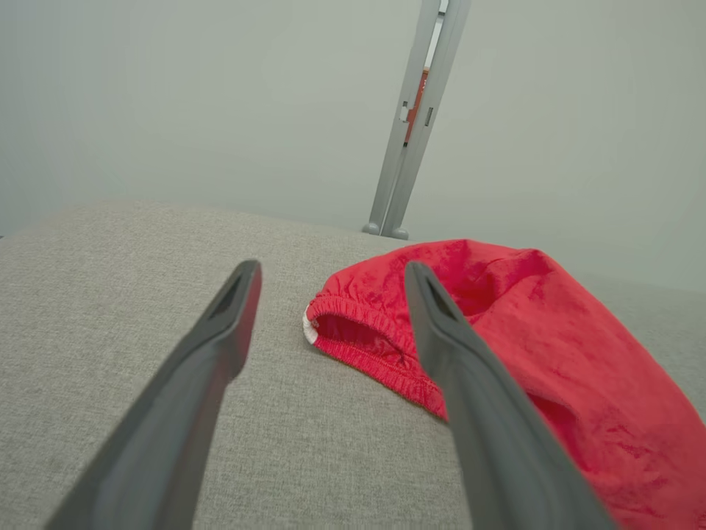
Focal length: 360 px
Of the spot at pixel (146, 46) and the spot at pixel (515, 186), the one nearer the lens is the spot at pixel (146, 46).
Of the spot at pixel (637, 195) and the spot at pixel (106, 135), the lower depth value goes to the spot at pixel (106, 135).
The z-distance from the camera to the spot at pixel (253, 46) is 60.9 cm.
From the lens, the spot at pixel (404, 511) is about 19.7 cm away.
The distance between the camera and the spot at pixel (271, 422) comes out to 21.9 cm.
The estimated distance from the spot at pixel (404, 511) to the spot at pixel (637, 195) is 89.5 cm.
